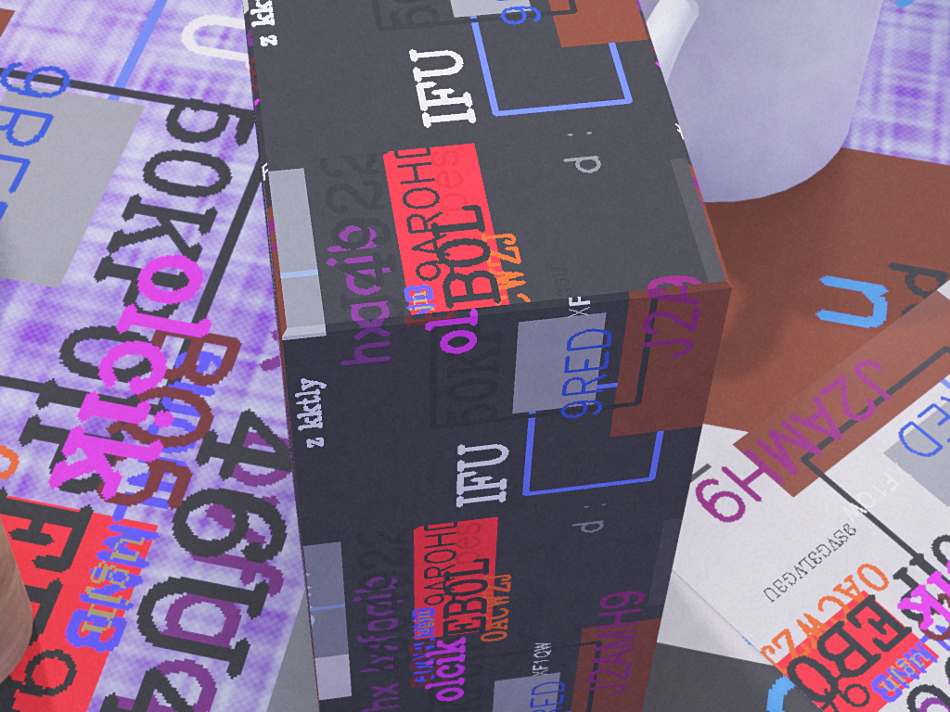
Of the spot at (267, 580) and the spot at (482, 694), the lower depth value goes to the spot at (482, 694).
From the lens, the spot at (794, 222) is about 473 millimeters away.
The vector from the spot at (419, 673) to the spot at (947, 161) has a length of 239 millimeters.
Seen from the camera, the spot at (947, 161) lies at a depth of 488 millimeters.
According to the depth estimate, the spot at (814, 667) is 390 millimeters from the camera.
